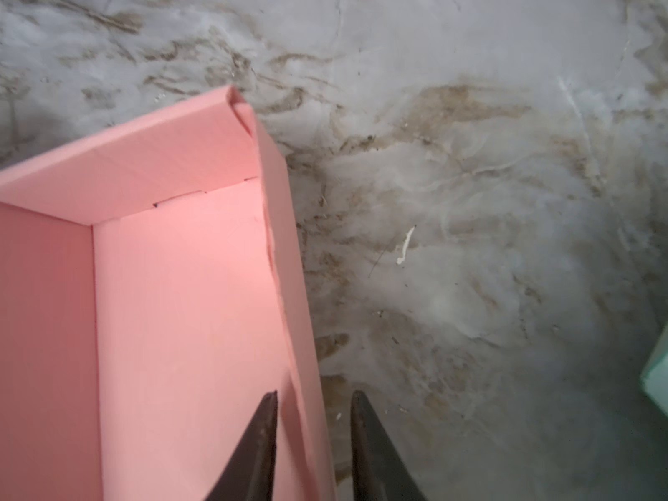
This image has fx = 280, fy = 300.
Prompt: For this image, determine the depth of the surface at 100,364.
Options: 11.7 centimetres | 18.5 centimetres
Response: 11.7 centimetres

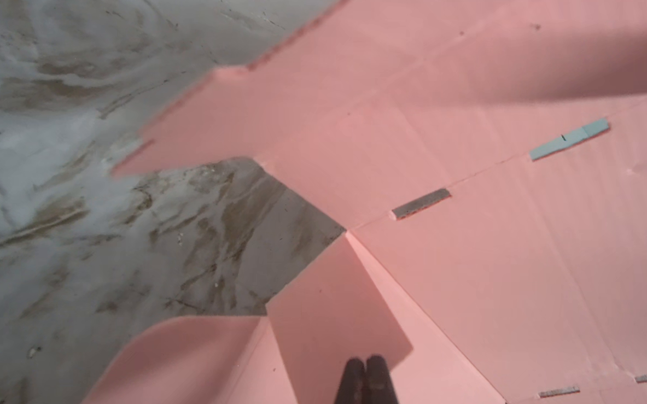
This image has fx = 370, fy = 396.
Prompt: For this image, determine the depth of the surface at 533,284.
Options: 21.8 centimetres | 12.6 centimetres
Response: 12.6 centimetres

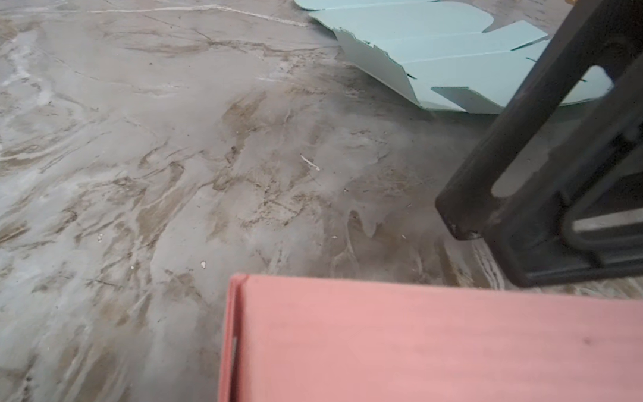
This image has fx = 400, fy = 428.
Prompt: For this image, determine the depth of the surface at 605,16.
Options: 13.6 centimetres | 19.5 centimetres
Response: 13.6 centimetres

